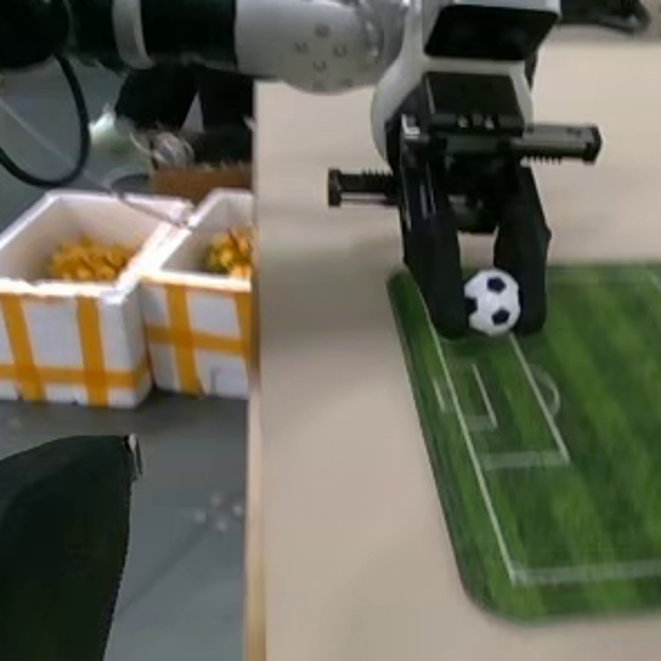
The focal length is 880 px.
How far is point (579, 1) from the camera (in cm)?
34.2
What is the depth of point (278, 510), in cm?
25.5
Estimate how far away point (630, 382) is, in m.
0.314
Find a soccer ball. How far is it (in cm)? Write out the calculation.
Pixel: (492, 293)
Opposite edges: (492, 269), (492, 333)
Apparent size = 333 - 269 = 64 px
Real size: about 2.2 cm
Depth = focal length * real size / apparent size = 880 * 2.2 / 64 = 30.3 cm
